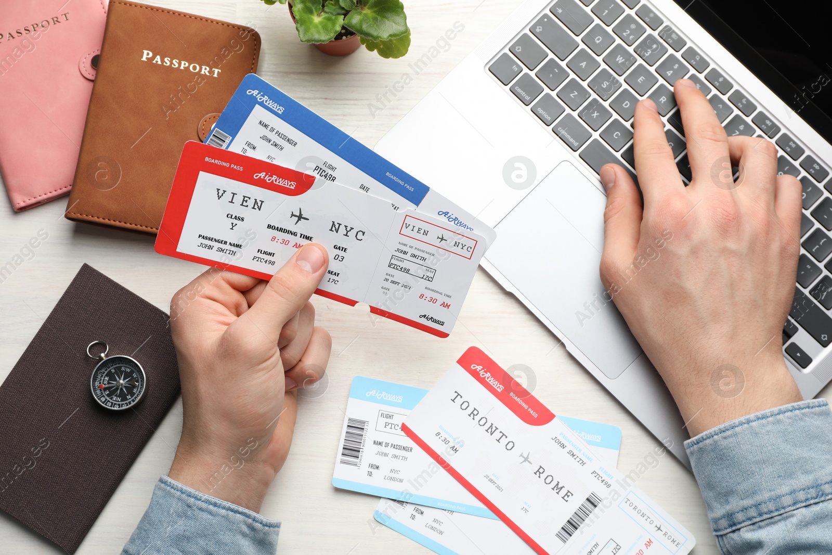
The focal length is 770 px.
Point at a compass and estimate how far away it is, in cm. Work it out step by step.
Pixel: (116, 379)
Opposite edges: (92, 342), (133, 405)
Apparent size = sqrt((133 - 92)^2 + (405 - 342)^2) = 75 px
Physical size: about 4.8 cm
Distance from the camera = focal length * physical size / apparent size = 770 * 4.8 / 75 = 49.3 cm
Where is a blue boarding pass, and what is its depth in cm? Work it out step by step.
Pixel: (325, 153)
Opposite edges: (228, 105), (495, 233)
Apparent size = sqrt((495 - 228)^2 + (233 - 105)^2) = 296 px
Physical size: about 17.4 cm
Distance from the camera = focal length * physical size / apparent size = 770 * 17.4 / 296 = 45.3 cm
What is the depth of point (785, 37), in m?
0.475
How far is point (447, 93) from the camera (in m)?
0.496
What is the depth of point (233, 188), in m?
0.443
